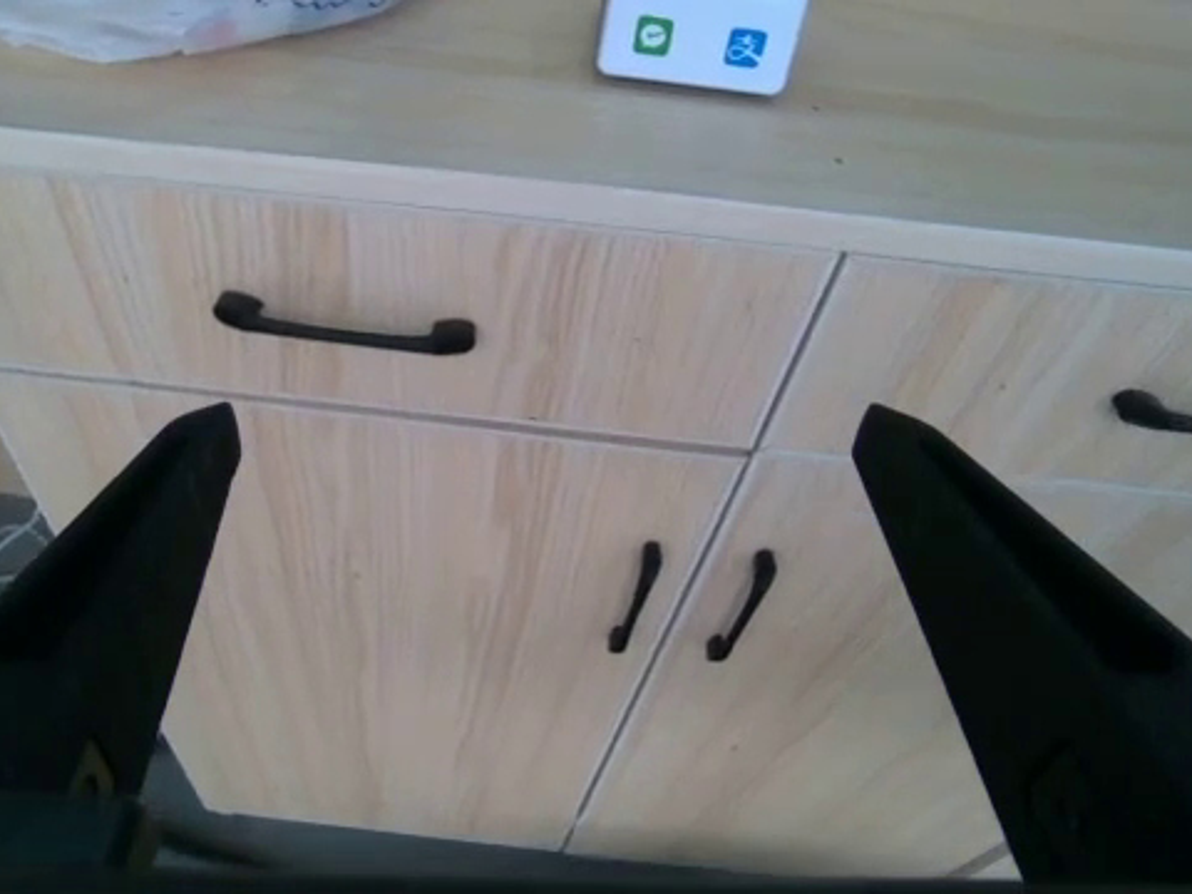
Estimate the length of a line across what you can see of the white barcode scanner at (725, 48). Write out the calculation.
Physical span ≈ 9.2 cm
Opposite edges: (602, 48), (795, 48)
Apparent span = 795 - 602 = 193 px
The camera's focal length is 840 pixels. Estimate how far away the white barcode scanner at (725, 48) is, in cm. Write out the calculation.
Distance = focal length · physical span / apparent span = 840 · 9.2 / 193 = 40.0 cm
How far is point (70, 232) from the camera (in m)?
0.388
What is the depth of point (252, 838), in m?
1.091
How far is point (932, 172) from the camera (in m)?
0.382
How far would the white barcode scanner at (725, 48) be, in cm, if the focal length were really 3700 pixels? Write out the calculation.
Distance = focal length · physical span / apparent span = 3700 · 9.2 / 193 = 176.4 cm
